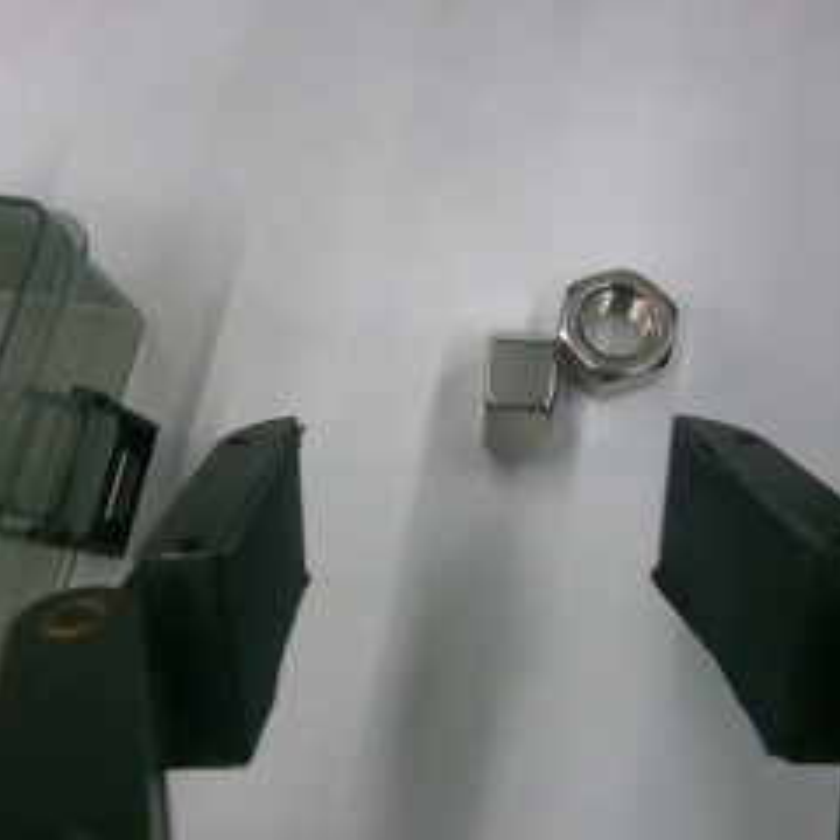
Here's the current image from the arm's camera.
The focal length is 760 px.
The steel nut at 621,316 is approximately two centimetres in width.
The distance between the lens and the steel nut at 621,316 is fifteen centimetres.
